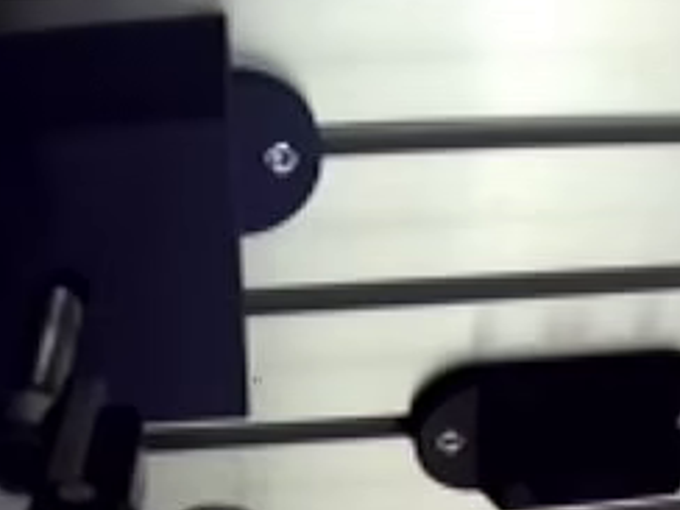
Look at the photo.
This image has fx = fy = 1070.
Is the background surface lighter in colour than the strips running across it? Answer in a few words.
Yes, it's lighter.
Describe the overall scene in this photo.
A pale, bright surface is crossed by several dark grey, roughly horizontal strips. A large dark navy shape with a rounded tab covers the left side, and a black object with a rounded end sits at the lower right. Part of a dark mechanism with shiny metallic pieces shows at the lower left.
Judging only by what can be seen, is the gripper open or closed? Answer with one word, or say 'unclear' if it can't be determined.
Unclear
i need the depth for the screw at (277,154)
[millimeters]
276
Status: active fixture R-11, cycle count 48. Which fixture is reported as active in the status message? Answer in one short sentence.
The active fixture is R-11.
